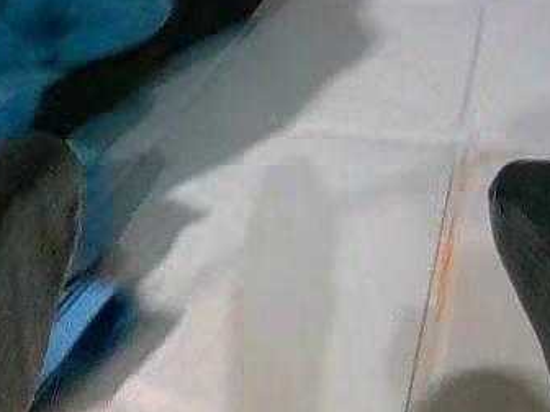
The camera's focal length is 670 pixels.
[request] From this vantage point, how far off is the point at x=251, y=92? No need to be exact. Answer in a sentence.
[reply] The distance between the camera and the point at x=251, y=92 comes out to 27 cm.
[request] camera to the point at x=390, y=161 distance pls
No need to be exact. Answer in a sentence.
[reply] The z-distance from the camera to the point at x=390, y=161 is 21 cm.
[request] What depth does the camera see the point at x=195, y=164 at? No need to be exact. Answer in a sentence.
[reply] Measured from the camera, the point at x=195, y=164 is 23 cm away.
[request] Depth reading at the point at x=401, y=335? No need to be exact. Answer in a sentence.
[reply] Judging by eye, the point at x=401, y=335 is 15 cm from the camera.
